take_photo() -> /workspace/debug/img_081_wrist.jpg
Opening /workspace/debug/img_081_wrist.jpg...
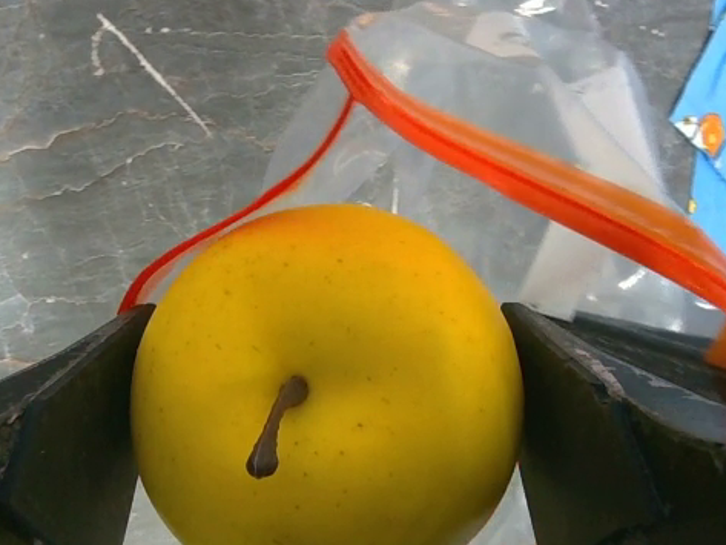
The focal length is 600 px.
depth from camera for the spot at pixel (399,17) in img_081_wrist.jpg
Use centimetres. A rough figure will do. 31 centimeters
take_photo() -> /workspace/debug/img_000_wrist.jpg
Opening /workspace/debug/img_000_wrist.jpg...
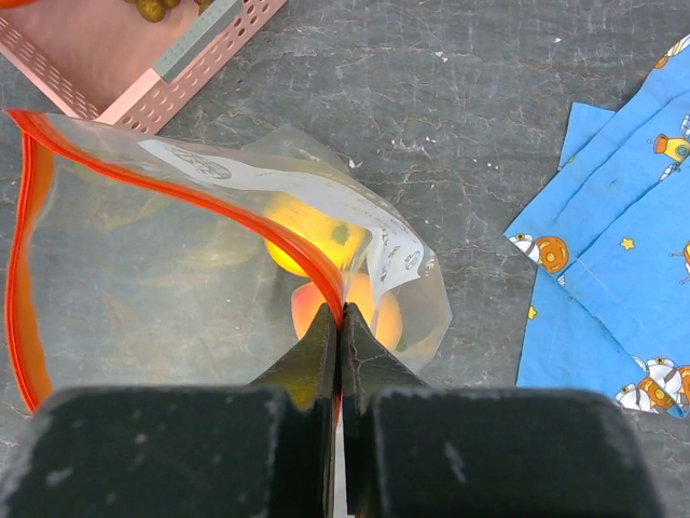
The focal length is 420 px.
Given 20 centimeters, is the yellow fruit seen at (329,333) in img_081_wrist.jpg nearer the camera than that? yes
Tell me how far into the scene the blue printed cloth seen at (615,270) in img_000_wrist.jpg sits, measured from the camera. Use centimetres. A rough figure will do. 38 centimeters
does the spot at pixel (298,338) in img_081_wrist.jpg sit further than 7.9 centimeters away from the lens yes
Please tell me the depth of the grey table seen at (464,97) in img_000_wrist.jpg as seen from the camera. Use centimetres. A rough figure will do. 38 centimeters
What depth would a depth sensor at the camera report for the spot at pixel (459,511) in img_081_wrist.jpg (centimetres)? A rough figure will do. 10 centimeters
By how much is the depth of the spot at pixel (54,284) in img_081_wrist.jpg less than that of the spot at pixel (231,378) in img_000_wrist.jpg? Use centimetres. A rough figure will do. 12 centimeters
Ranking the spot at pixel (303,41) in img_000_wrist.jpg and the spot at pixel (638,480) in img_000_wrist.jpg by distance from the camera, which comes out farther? the spot at pixel (303,41) in img_000_wrist.jpg
